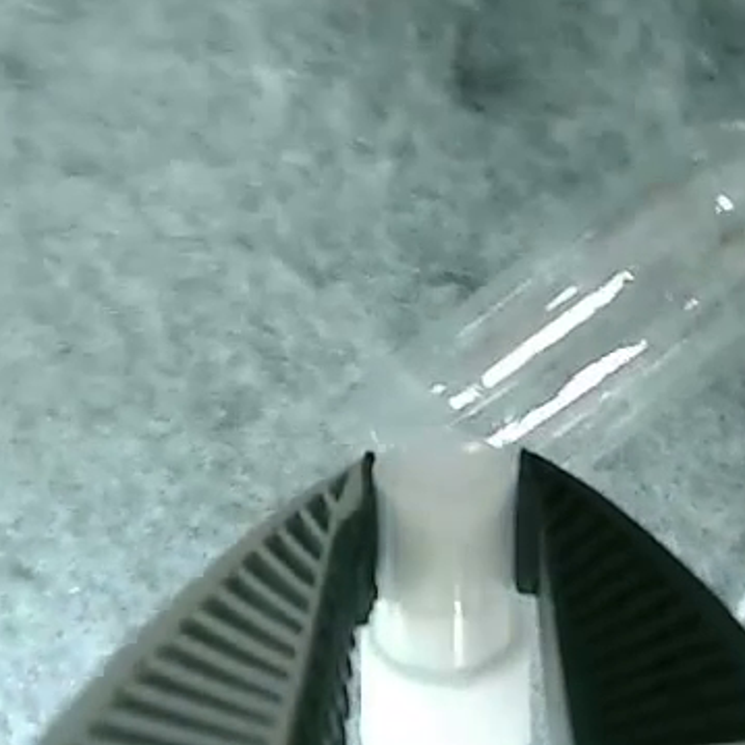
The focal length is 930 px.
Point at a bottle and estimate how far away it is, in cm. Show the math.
Pixel: (565, 355)
Edges: (599, 231), (699, 382)
Size in the image = sqrt((699 - 599)^2 + (382 - 231)^2) = 181 px
True size: about 4.0 cm
Distance from the camera = focal length * true size / size in the image = 930 * 4.0 / 181 = 20.6 cm
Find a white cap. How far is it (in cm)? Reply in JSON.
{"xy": [445, 646], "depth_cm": 13.0}
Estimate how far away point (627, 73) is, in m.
0.197
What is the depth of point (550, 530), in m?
0.119
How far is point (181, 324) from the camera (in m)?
0.228
